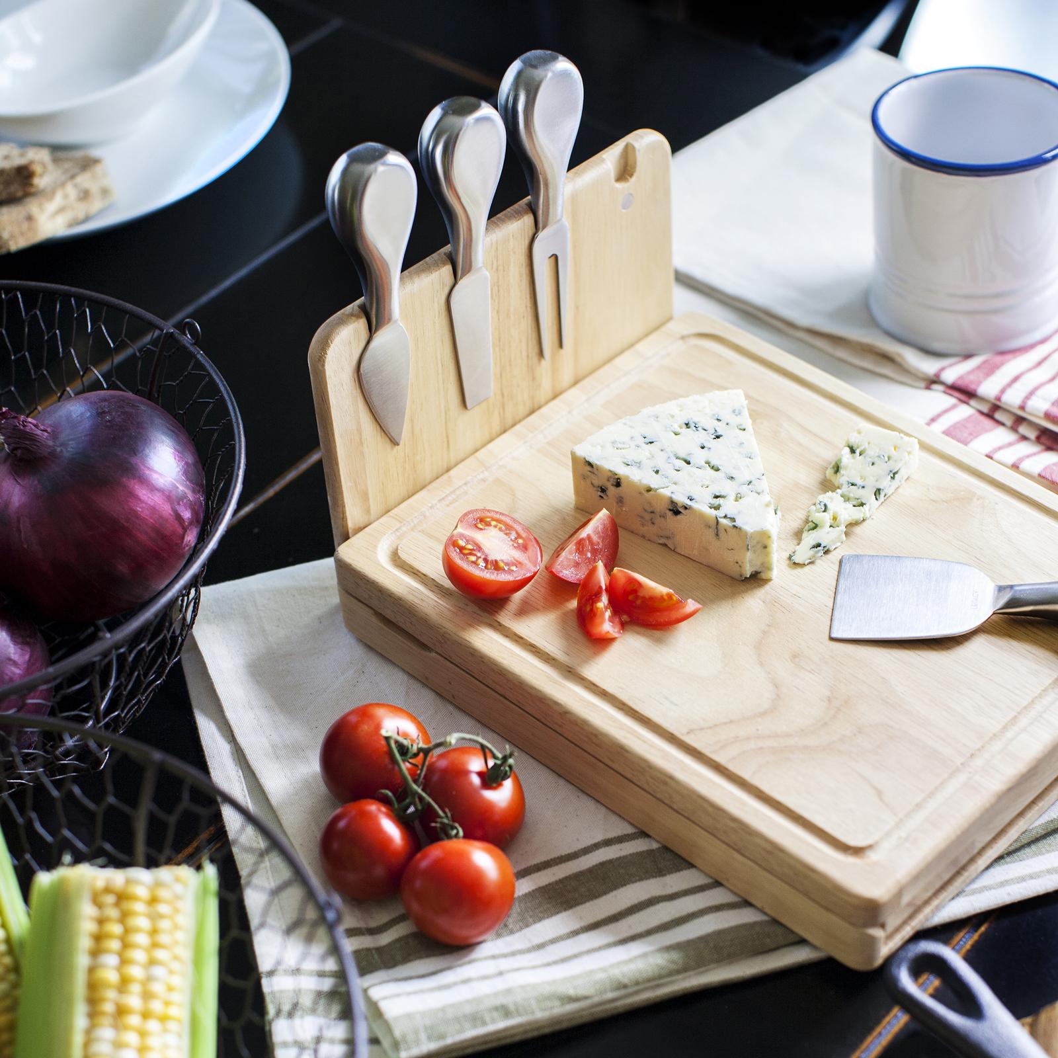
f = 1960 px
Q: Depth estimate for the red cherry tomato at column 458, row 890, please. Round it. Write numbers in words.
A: Twenty-six inches.
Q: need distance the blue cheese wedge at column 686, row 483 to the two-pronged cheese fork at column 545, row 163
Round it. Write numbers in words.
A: Five inches.
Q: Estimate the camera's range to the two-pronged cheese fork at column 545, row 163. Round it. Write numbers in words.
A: Twenty-nine inches.
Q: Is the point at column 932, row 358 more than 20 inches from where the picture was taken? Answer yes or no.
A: Yes.
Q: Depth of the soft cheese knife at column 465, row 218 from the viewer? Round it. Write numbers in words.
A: Twenty-eight inches.
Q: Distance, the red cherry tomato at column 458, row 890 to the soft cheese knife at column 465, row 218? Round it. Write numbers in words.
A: Ten inches.
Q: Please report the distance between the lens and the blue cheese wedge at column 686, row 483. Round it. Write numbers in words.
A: Twenty-nine inches.
